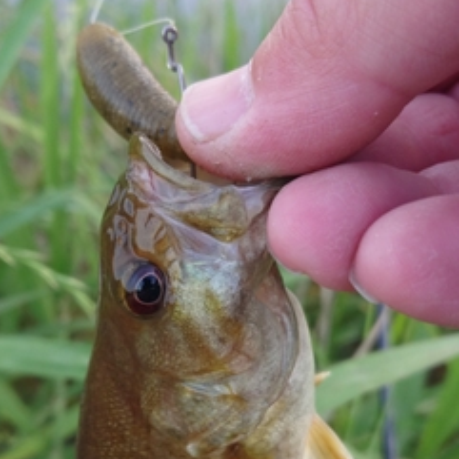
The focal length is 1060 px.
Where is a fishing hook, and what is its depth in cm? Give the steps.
Position in the image: (176, 65)
Opposite edges: (168, 25), (195, 176)
Span in the image = sqrt((195 - 168)**2 + (176 - 25)**2) = 153 px
Actual span ~ 2.4 cm
Depth = focal length * actual span / span in the image = 1060 * 2.4 / 153 = 16.6 cm
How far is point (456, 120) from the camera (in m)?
0.196
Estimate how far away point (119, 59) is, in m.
0.162
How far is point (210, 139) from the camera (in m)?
0.161
